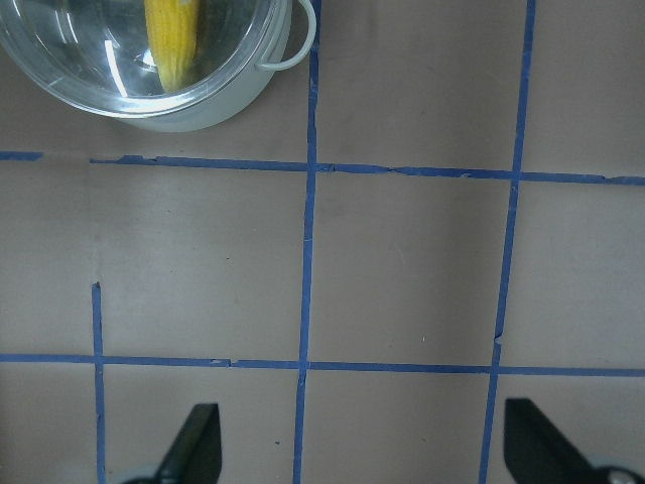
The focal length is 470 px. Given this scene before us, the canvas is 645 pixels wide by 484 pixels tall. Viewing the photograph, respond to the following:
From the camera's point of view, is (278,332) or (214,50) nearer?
(214,50)

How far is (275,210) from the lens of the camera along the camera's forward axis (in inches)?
21.23

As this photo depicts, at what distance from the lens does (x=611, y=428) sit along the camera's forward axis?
59.3 cm

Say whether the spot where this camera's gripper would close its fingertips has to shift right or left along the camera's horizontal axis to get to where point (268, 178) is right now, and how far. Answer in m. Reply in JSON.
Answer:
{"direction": "left", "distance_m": 0.076}

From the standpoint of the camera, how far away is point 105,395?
568 millimetres

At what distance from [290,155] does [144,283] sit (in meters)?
0.227

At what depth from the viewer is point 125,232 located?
1.766ft

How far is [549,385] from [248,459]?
38.6 centimetres

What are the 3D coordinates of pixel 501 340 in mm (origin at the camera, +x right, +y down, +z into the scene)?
(215, 120, 571)

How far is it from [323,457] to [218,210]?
1.092 ft

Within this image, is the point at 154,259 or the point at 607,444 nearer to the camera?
the point at 154,259

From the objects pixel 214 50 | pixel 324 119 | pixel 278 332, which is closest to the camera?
pixel 214 50

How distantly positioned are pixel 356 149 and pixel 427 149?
82mm

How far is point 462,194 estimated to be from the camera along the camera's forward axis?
0.543 m

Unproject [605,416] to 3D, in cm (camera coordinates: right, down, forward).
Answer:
(35.5, 22.2, 59.1)

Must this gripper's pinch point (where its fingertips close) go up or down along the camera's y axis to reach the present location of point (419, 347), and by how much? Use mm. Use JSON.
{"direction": "down", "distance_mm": 70}

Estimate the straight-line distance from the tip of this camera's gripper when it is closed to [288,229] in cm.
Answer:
39.3

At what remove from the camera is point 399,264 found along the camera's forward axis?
1.815 feet

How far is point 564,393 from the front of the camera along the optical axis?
0.584 meters

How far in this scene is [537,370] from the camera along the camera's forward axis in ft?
1.899

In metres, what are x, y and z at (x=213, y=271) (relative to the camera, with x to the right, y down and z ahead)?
(-0.130, 0.035, 0.548)

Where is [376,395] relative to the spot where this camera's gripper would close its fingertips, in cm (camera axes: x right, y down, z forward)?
(5.2, 13.1, 41.7)

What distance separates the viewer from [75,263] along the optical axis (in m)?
0.542

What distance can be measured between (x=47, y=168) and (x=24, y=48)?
0.576ft

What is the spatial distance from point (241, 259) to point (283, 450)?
9.70 inches

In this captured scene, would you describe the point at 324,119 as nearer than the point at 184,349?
Yes

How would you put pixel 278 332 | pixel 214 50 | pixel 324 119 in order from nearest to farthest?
pixel 214 50
pixel 324 119
pixel 278 332
